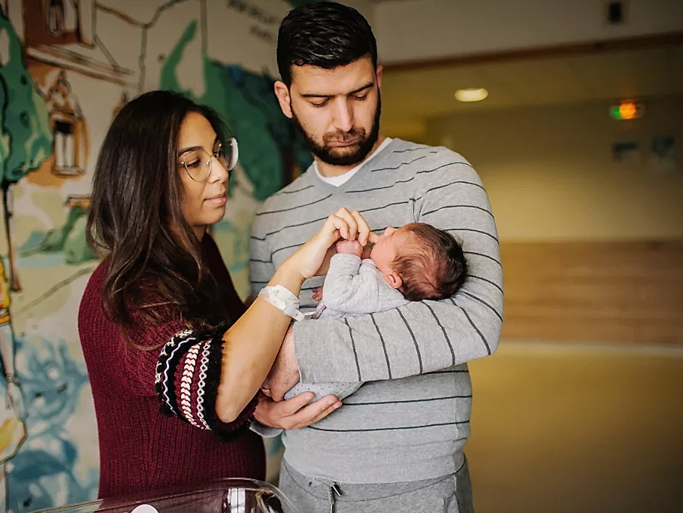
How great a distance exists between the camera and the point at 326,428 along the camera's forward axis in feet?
4.43

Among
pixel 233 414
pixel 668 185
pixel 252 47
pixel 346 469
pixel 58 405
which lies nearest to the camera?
pixel 233 414

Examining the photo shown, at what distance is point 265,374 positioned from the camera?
1.14 metres

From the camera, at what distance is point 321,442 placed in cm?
136

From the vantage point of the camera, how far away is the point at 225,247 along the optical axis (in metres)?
2.73

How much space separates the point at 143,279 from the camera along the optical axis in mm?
1211

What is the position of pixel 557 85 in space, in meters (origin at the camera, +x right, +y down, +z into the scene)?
(1.74, -1.38, 5.01)

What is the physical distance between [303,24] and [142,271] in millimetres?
662

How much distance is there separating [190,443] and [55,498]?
0.79 m

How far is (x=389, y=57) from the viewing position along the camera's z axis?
3.91 m

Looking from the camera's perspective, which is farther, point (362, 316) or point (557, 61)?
point (557, 61)

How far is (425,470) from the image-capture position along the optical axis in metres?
1.30

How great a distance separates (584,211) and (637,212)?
467 mm

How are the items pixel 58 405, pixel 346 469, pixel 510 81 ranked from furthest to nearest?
pixel 510 81
pixel 58 405
pixel 346 469

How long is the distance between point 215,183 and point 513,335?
5537 millimetres

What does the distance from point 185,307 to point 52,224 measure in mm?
843

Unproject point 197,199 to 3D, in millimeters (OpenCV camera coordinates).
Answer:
(-332, -131, 1427)

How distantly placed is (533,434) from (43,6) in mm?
3697

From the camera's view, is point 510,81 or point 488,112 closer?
point 510,81

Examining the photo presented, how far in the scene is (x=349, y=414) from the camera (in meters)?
1.33

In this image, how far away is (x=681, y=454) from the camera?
3.73m

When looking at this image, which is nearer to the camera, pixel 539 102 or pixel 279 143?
pixel 279 143

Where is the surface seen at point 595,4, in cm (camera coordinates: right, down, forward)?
(140, -139, 342)
